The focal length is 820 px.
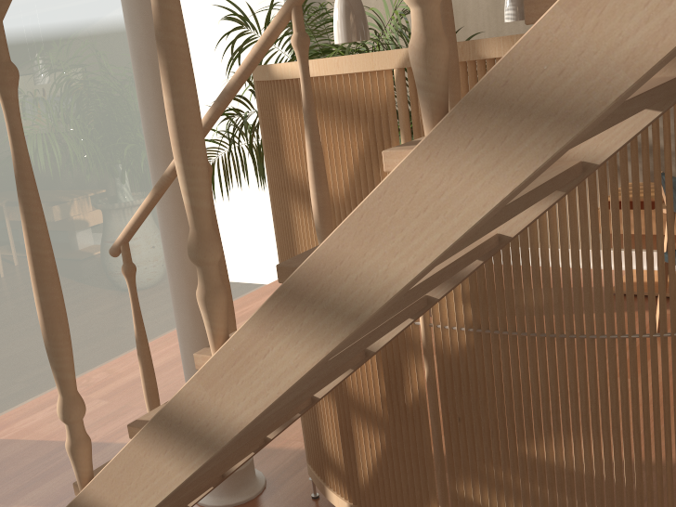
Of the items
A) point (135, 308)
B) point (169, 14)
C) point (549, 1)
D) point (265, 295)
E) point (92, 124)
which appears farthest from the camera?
point (265, 295)

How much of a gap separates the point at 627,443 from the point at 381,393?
0.72 m

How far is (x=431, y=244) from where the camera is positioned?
1.03 m

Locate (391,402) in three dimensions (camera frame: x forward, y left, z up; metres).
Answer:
(2.56, -0.16, -0.46)

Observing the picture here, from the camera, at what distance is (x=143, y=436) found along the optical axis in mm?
1446

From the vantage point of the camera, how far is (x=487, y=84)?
931mm

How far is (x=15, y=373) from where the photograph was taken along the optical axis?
4.40 m

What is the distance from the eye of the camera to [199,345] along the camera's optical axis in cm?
308

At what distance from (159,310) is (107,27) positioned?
1792mm

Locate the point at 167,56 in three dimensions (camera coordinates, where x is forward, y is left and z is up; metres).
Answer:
(1.19, 0.25, 0.29)

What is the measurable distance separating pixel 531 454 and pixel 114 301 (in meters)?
3.26

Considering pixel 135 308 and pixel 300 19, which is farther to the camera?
pixel 135 308

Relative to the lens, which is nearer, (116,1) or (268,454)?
(268,454)

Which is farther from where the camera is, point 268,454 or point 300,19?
point 268,454

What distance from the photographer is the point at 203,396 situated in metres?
1.33

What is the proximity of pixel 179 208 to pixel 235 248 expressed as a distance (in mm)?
2941

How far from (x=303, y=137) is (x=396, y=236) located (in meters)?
1.54

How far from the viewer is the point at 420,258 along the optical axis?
3.42 ft

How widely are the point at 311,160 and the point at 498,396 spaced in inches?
32.7

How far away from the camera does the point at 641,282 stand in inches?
82.2

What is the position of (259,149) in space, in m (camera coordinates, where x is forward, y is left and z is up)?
(4.67, 0.45, 0.59)

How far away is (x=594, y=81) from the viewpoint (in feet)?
2.85

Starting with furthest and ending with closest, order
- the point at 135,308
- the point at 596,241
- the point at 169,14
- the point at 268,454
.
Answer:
the point at 268,454 → the point at 135,308 → the point at 596,241 → the point at 169,14
